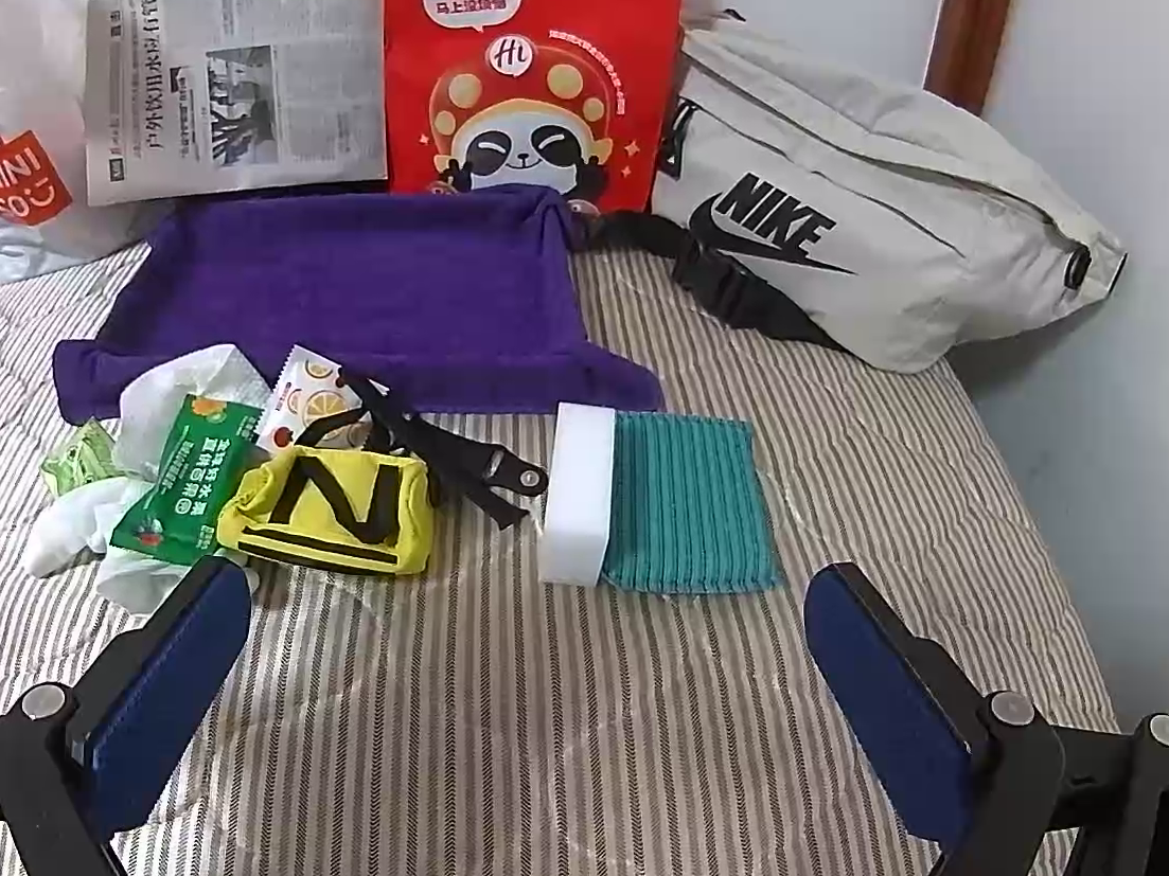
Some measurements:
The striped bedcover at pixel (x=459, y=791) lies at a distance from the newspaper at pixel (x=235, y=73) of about 52 cm.
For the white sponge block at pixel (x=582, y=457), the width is 3 cm.
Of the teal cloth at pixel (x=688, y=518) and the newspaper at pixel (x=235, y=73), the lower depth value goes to the teal cloth.
